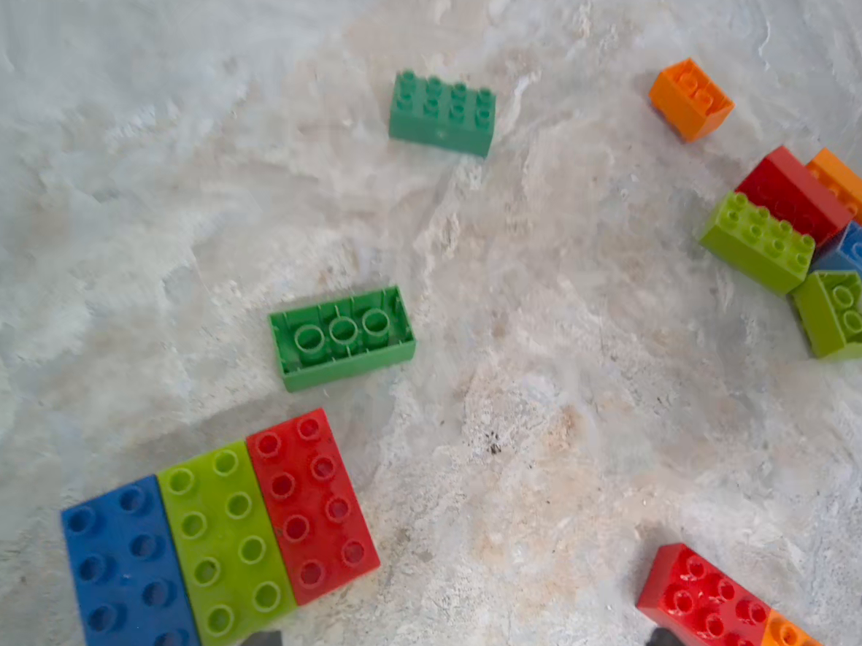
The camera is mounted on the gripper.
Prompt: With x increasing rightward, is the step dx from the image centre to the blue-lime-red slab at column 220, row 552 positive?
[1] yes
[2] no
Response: 2

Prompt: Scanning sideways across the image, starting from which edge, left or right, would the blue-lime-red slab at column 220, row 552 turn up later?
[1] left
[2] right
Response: 2

